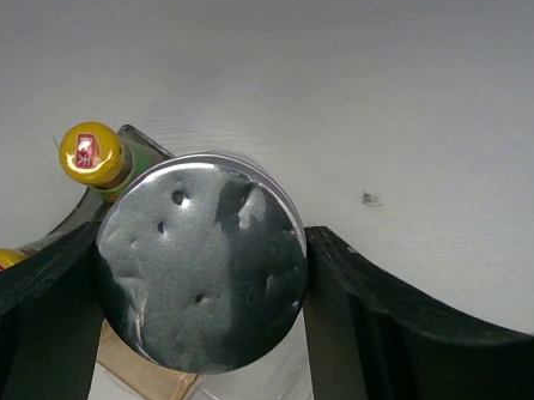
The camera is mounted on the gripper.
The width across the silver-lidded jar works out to 0.053 m.
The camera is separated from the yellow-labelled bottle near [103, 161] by 0.240 m.
